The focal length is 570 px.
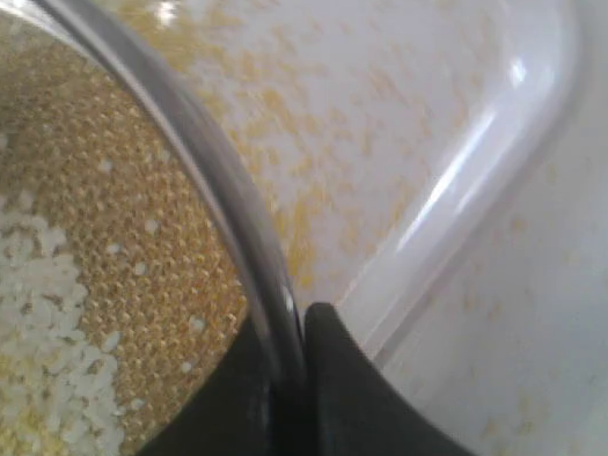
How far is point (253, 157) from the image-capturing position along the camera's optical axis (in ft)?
0.585

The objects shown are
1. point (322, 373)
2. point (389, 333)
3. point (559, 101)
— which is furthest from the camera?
point (389, 333)

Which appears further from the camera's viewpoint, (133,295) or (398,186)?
(398,186)

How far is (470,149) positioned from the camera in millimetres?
172

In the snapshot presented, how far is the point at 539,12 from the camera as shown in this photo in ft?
0.525

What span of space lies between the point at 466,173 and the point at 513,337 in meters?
0.055

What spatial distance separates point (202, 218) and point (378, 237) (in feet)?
0.215

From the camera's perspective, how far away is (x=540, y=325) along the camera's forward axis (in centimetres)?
18.3

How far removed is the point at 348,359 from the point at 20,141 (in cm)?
9.9

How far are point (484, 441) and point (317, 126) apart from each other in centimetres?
11.5

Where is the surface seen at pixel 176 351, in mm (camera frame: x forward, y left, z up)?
(137, 30, -29)

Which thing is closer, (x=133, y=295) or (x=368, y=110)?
(x=133, y=295)

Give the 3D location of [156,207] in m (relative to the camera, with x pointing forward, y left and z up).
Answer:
(0.136, 0.035, 0.005)

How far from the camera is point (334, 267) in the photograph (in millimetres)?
183

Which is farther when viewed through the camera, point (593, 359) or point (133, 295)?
point (593, 359)

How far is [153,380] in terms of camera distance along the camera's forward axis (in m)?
0.137

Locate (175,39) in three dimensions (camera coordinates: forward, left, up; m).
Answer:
(0.175, 0.040, 0.059)

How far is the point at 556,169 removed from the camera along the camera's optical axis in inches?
6.75

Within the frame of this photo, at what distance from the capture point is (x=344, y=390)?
8.3cm

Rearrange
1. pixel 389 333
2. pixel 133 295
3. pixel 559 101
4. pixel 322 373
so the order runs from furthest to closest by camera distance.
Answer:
1. pixel 389 333
2. pixel 559 101
3. pixel 133 295
4. pixel 322 373

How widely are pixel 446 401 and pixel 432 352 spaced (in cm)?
1.7

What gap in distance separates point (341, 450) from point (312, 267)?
0.116m

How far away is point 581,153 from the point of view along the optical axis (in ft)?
0.557
